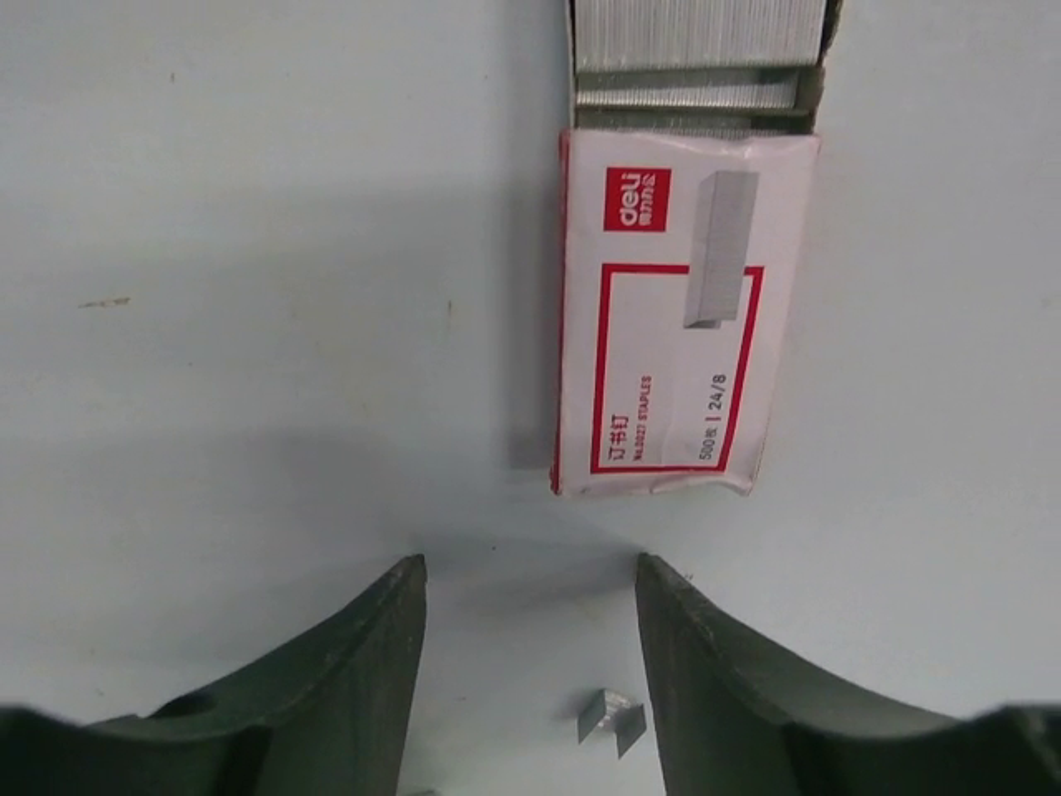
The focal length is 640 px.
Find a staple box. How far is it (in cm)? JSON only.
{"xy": [680, 315], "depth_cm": 9.7}
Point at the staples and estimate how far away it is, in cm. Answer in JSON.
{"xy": [697, 33], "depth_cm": 8.5}
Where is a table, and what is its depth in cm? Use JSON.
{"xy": [249, 332], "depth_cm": 11.2}
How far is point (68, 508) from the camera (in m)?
0.135
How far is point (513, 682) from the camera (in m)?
0.164
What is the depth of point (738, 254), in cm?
9.2
